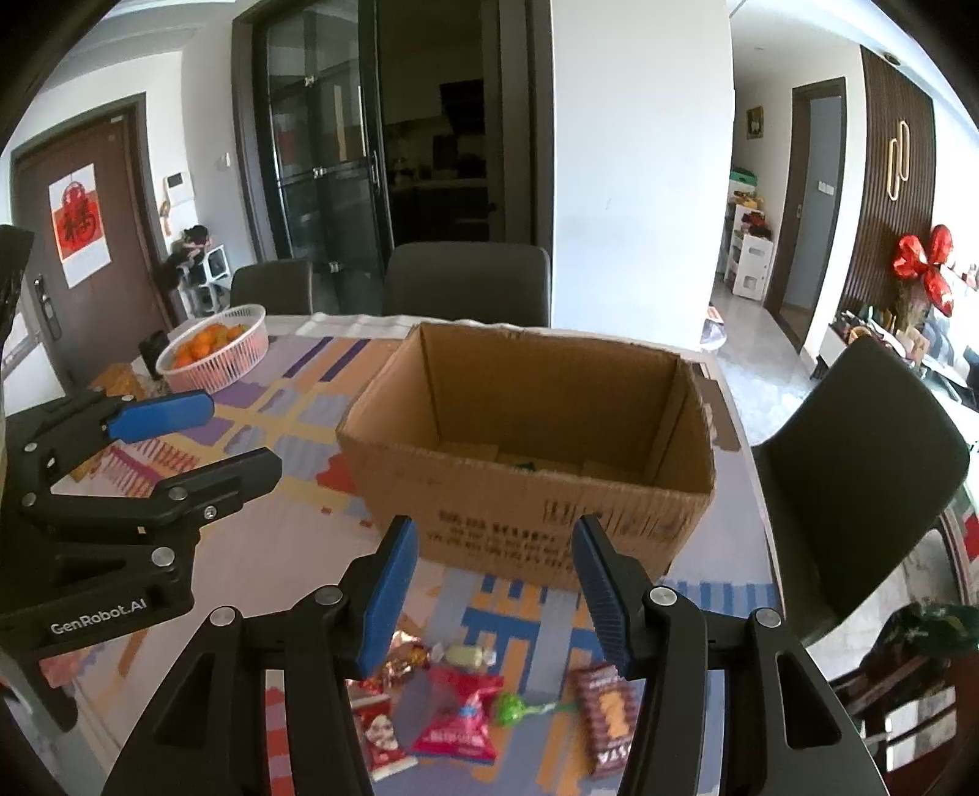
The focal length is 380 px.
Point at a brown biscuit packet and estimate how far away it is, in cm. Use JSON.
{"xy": [609, 720], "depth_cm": 19.2}
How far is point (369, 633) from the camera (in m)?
0.069
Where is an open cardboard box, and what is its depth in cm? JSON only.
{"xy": [527, 509], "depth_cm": 21.3}
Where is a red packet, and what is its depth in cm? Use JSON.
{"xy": [456, 729], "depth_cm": 18.0}
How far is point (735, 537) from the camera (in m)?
0.305
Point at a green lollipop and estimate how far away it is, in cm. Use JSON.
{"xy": [511, 711], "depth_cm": 19.5}
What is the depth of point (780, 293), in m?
2.499
